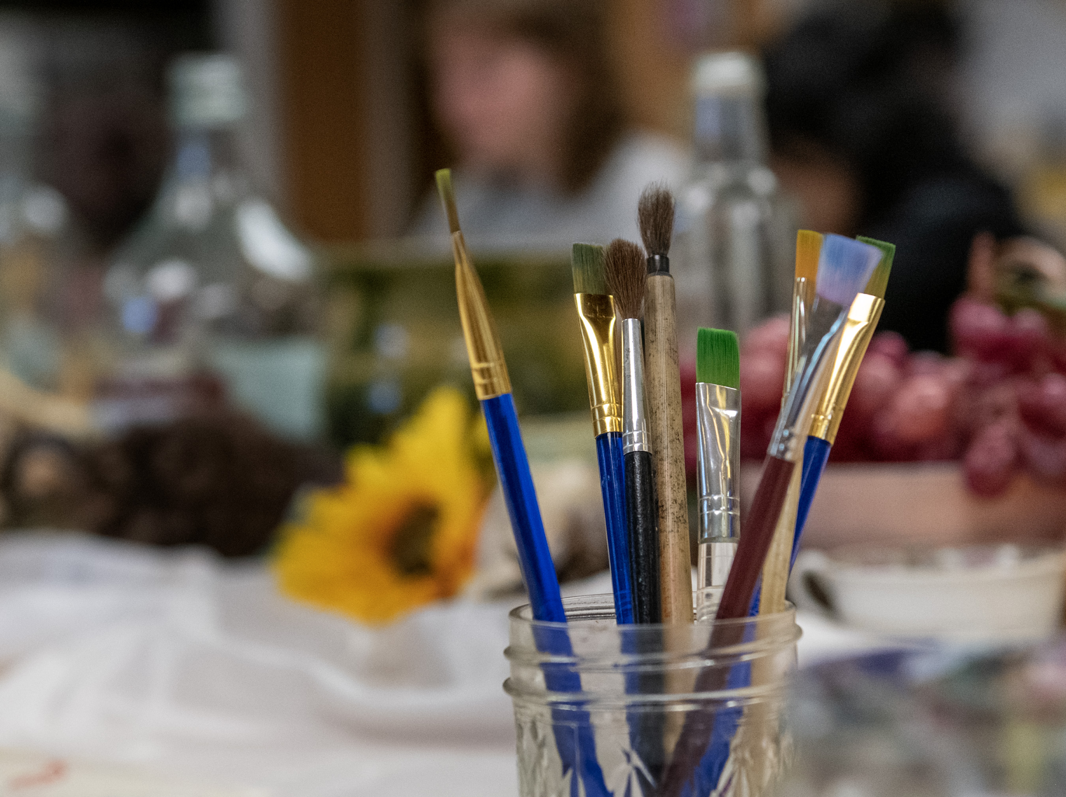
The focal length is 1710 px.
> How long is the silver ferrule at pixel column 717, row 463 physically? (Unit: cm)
3.9 centimetres
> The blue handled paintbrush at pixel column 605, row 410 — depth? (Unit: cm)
42.1 centimetres
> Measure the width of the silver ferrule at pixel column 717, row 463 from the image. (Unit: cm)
1.0 centimetres
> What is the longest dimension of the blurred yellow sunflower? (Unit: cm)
11.1 centimetres
